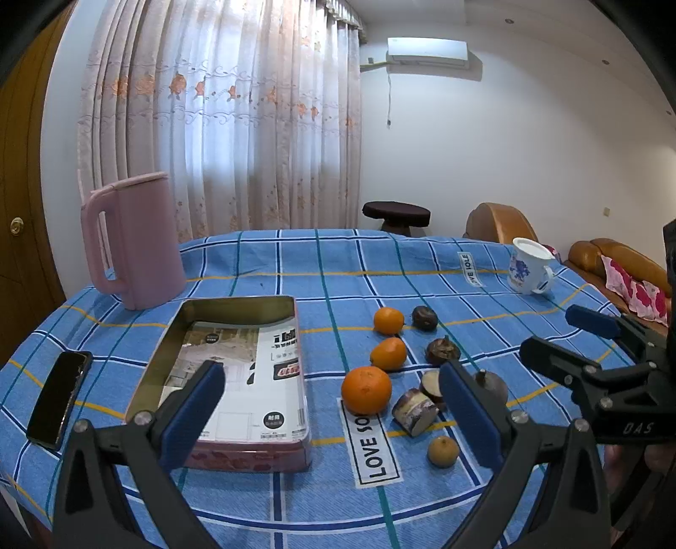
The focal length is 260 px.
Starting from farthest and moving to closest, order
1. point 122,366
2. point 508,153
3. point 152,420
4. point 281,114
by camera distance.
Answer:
point 508,153 → point 281,114 → point 122,366 → point 152,420

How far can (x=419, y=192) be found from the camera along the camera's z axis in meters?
2.394

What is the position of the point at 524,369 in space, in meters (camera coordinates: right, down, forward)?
(0.248, 0.103, 0.252)

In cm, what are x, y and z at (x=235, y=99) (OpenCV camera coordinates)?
(-48.7, -97.6, 99.7)

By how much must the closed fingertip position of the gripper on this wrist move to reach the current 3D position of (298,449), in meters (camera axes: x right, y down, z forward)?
(-0.021, 0.074, 0.019)

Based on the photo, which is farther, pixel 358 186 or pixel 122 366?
pixel 358 186

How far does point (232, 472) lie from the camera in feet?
0.511

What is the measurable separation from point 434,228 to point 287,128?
69.75 inches

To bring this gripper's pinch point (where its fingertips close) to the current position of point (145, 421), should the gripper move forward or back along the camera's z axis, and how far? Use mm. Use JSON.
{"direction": "back", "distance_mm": 72}

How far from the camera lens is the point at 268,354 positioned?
283 mm

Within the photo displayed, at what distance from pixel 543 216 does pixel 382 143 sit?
1.851 m

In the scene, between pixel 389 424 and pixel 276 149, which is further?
pixel 276 149

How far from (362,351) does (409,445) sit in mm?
132

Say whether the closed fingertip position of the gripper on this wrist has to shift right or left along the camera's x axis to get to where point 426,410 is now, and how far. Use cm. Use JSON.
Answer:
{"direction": "right", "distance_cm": 7.9}

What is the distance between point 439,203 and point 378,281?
7.590 ft

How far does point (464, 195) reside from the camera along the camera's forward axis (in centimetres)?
221.1

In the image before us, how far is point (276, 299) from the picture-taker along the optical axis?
31.6cm

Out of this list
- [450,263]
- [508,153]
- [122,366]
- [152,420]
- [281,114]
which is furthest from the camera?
[508,153]

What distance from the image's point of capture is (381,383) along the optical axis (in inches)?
8.47

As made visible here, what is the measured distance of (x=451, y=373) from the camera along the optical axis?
0.313 feet

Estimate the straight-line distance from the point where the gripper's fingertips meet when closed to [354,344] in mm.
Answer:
182

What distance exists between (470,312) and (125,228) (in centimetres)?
55.9

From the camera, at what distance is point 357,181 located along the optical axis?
95.30 inches

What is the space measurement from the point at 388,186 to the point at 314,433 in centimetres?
264.9

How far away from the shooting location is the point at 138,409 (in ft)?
0.524

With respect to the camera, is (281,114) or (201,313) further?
(281,114)

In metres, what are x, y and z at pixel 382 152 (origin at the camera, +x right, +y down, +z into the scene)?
(0.531, -1.399, 2.357)
